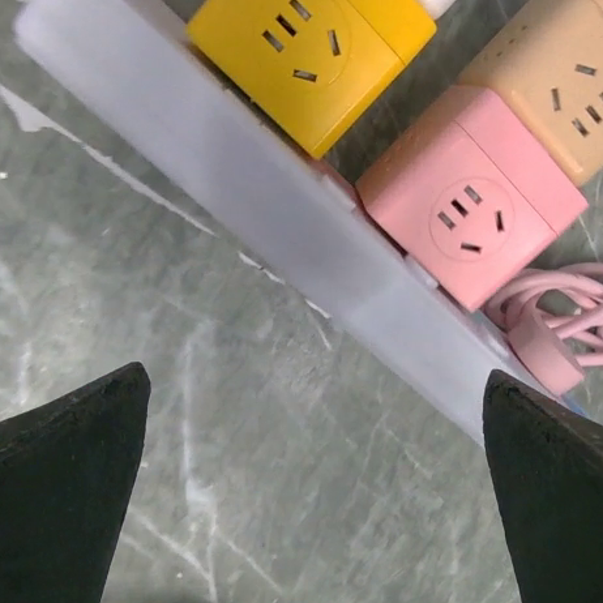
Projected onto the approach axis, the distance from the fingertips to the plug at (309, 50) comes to 10 cm.
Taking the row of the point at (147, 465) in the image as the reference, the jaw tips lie above it.
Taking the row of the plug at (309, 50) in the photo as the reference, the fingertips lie below it.
